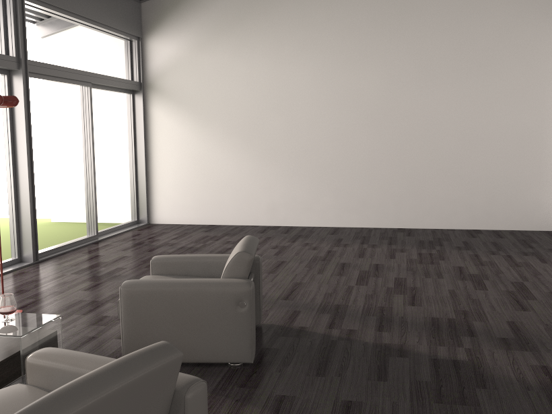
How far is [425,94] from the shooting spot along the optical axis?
29.3 ft

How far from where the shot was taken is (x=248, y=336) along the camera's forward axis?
3679 millimetres

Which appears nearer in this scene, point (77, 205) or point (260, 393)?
point (260, 393)

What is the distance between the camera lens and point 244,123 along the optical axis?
954cm

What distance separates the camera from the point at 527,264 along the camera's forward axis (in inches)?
257

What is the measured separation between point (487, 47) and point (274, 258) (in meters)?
4.54

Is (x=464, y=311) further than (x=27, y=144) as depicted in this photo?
No

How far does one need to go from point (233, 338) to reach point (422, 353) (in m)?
1.25

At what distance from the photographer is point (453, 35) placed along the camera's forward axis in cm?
874

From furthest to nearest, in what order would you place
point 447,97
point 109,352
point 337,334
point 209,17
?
point 209,17
point 447,97
point 337,334
point 109,352

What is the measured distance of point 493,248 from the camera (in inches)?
294

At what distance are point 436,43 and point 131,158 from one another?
16.9 ft

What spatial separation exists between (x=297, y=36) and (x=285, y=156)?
73.8 inches

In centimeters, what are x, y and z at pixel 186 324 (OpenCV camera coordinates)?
(-55, 72, 367)

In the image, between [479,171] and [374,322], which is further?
[479,171]

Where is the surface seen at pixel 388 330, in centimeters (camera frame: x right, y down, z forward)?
(82, 91, 439)

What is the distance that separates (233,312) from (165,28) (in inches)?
280

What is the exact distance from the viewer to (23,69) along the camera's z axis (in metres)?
6.70

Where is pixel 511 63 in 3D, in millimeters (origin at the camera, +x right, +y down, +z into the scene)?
(3394, -2069, 8629)

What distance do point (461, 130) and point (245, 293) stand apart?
6.22 m

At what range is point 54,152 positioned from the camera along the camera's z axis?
10.3 metres

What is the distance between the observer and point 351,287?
5.67 meters

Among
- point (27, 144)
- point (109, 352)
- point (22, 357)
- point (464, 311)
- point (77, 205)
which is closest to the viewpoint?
point (22, 357)
